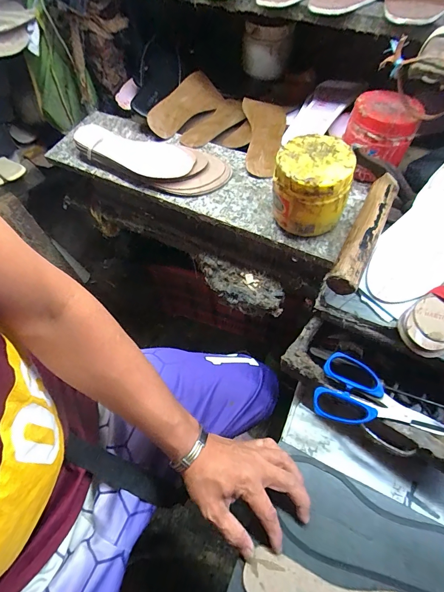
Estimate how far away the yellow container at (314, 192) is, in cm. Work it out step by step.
Edges: (315, 134), (315, 236)
Real span ~ 13.4 cm
Span in pixels = 236 - 134 = 102 px
Focal length ~ 320 px
Distance = focal length * real span / span in pixels = 320 * 13.4 / 102 = 42.0 cm
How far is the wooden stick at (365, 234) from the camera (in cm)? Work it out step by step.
Edges: (393, 178), (335, 293)
Real span ~ 16.5 cm
Span in pixels = sqrt((393 - 335)**2 + (293 - 178)**2) = 129 px
Distance = focal length * real span / span in pixels = 320 * 16.5 / 129 = 40.9 cm
